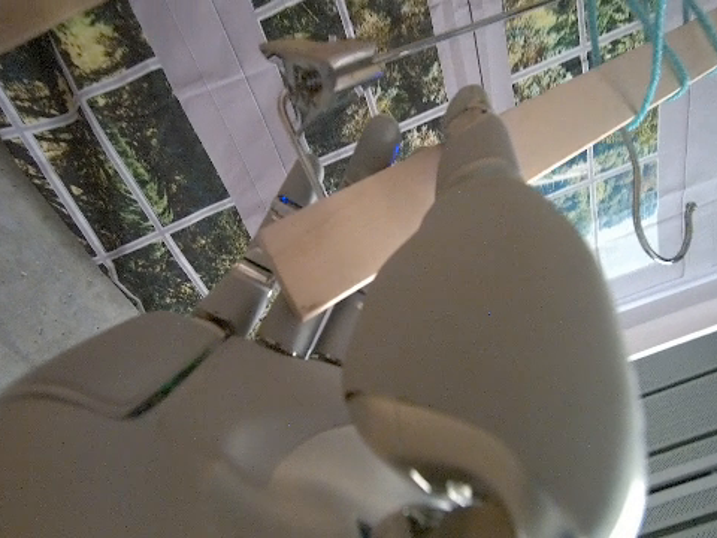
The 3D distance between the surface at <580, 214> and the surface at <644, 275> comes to 201 mm.
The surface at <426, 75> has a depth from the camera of 495 mm.
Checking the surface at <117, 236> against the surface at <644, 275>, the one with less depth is the surface at <117, 236>.
